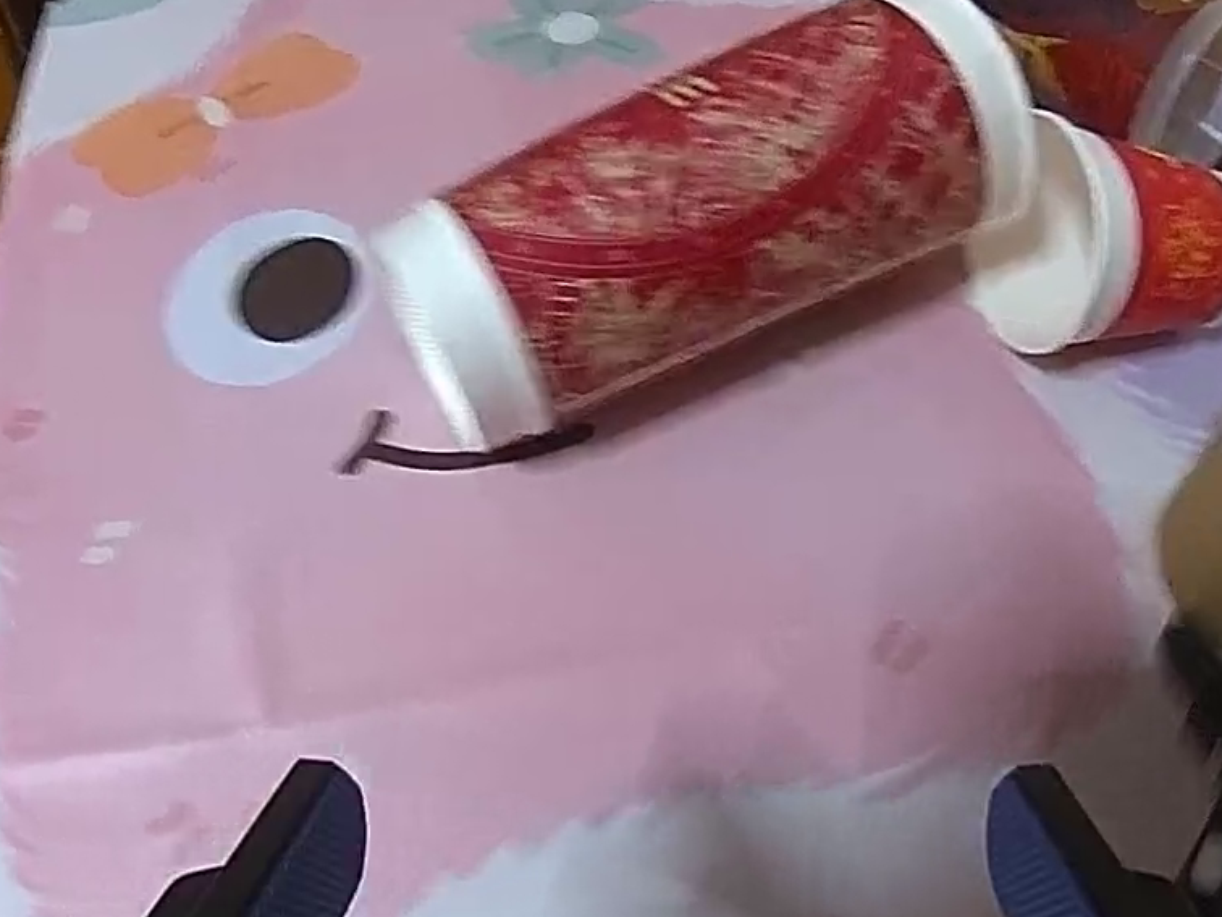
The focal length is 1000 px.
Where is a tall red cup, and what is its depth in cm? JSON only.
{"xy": [863, 133], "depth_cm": 24.1}
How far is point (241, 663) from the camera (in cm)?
24.2
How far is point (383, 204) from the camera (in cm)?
31.6
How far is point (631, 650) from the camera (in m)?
0.25
